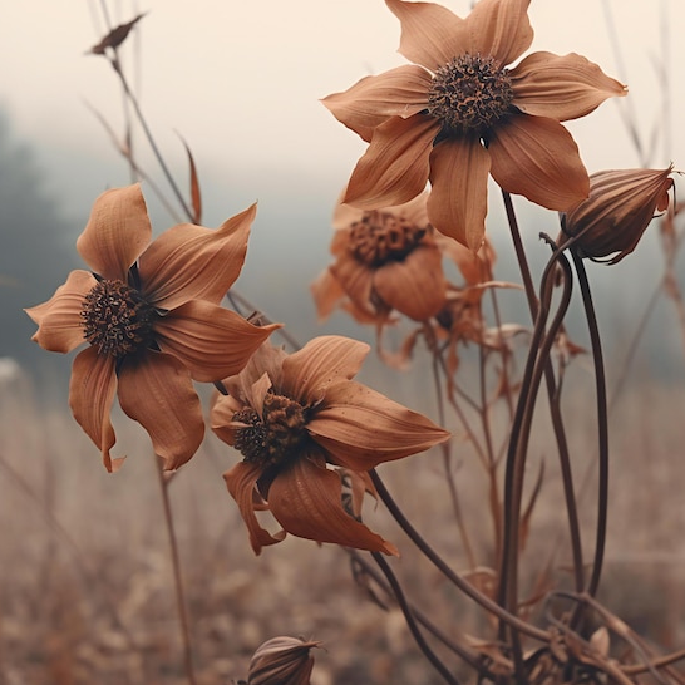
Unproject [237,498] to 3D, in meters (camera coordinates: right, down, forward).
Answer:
(-0.04, 0.06, 0.37)

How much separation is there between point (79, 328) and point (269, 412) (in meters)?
0.09

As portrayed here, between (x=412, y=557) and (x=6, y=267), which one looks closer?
(x=412, y=557)

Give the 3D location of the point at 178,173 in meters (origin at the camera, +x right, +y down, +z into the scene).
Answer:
(-0.14, -0.15, 0.80)

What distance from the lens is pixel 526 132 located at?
356 mm

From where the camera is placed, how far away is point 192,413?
1.13ft

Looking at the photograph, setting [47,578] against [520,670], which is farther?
[47,578]

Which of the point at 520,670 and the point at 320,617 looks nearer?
the point at 520,670

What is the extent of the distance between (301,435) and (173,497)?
159 cm

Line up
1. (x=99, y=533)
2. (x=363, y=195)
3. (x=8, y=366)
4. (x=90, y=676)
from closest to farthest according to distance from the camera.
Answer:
(x=363, y=195), (x=90, y=676), (x=8, y=366), (x=99, y=533)

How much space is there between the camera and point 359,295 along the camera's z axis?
1.87 feet

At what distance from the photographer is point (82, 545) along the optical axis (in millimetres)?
1663

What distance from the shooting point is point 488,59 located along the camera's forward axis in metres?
0.39

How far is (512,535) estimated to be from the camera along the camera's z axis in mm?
446

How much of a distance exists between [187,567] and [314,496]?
1192 mm

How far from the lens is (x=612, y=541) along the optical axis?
157 centimetres

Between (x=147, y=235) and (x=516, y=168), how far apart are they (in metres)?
0.15

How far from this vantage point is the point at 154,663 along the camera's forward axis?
3.89 feet

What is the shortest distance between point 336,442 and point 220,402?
0.06 metres

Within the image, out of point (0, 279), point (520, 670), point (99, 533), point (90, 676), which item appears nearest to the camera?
point (520, 670)

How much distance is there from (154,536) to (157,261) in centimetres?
146

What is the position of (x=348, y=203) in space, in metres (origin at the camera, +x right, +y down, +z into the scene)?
(0.00, -0.05, 0.36)

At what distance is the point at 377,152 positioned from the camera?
36 centimetres
